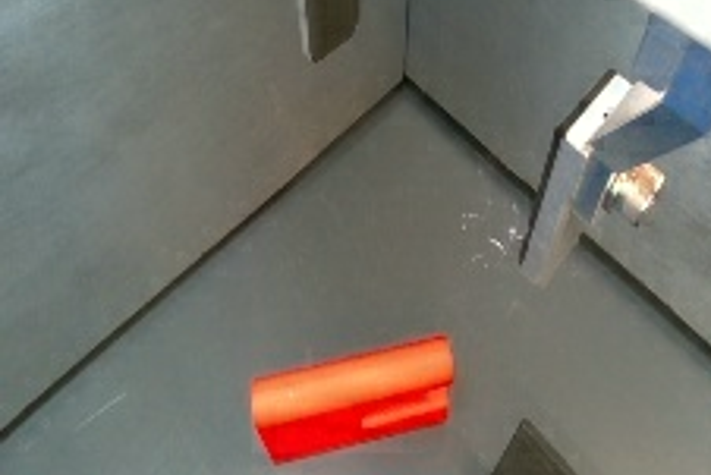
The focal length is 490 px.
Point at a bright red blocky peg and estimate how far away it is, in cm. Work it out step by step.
Pixel: (353, 397)
Edges: (252, 425), (451, 377)
Size in pixels = sqrt((451 - 252)^2 + (425 - 377)^2) = 205 px
Physical size: about 9.9 cm
Depth = focal length * physical size / size in pixels = 490 * 9.9 / 205 = 23.7 cm
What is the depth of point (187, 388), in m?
0.297
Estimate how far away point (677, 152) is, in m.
0.307
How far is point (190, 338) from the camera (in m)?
0.312
